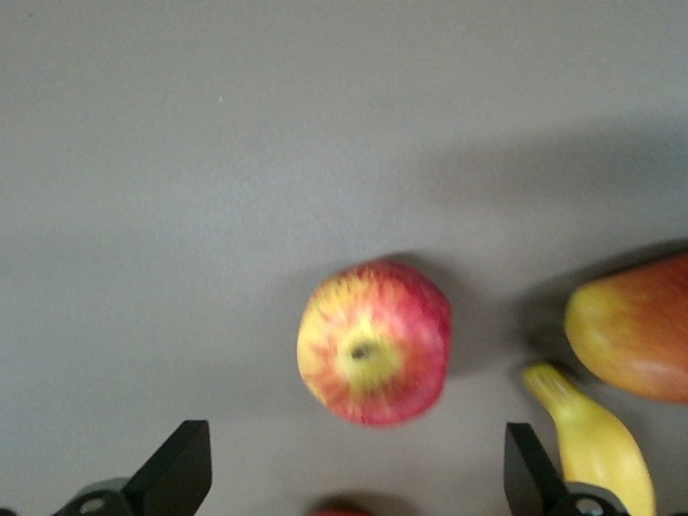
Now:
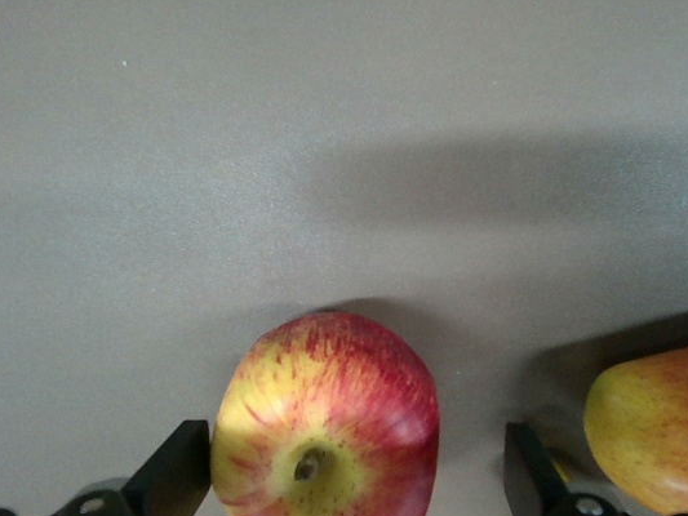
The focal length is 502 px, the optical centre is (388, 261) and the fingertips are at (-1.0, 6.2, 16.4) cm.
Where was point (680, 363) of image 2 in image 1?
[630, 276]
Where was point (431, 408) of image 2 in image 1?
[443, 313]
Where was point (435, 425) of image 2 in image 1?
[448, 327]
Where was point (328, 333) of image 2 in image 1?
[371, 267]
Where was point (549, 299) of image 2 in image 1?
[540, 243]
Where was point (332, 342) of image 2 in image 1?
[374, 272]
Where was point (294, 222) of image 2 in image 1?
[348, 202]
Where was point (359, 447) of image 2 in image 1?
[393, 338]
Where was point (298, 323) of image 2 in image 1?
[352, 267]
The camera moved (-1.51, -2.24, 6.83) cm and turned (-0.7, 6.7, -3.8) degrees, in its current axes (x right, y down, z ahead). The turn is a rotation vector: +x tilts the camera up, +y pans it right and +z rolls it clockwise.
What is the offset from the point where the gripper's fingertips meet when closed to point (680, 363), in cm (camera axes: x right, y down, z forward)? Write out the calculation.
Same point in image 1: (630, 276)
Lens distortion: small
Without the rotation = (630, 276) rotated by (0.7, -6.7, 3.8) degrees = (560, 283)
Disparity in x = 560 − 680 = -120 px
Pixels from centre = 560 − 388 = 172 px
Depth = (focal length × move right − pixels from centre × move ahead) / disparity = (502 × (-1.51) − 172 × 6.83) / (-120) = (-758.02 − 1174.76) / (-120) = -1932.78 / (-120) = 16.1 cm
Right of the camera = (x − centre x) × depth / focal length = (680 − 388) × 16.1 / 502 = 9.4 cm
Down from the camera = (y − centre y) × depth / focal length = (363 − 261) × 16.1 / 502 = 3.3 cm
Offset = (right, down, depth) − fingertips = (9.4, 3.3, 16.1) − (-1.0, 6.2, 16.4) = (10.4, -2.9, -0.3) cm
If I closed now, would that point be between the fingertips? no
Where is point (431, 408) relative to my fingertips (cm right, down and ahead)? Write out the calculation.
Same point in image 1: (443, 313)
Lens distortion: small
Without the rotation = (443, 313) rotated by (0.7, -6.7, 3.8) degrees = (381, 308)
Disparity in y = 308 − 408 = -100 px
Pixels from centre = 308 − 261 = 47 px
Depth = (focal length × move down − pixels from centre × move ahead) / disparity = (502 × (-2.24) − 47 × 6.83) / (-100) = (-1124.48 − 321.01) / (-100) = -1445.49 / (-100) = 14.5 cm
Right of the camera = (x − centre x) × depth / focal length = (431 − 388) × 14.5 / 502 = 1.2 cm
Down from the camera = (y − centre y) × depth / focal length = (408 − 261) × 14.5 / 502 = 4.2 cm
Offset = (right, down, depth) − fingertips = (1.2, 4.2, 14.5) − (-1.0, 6.2, 16.4) = (2.2, -2.0, -1.9) cm
If I closed now, would that point be between the fingertips? no
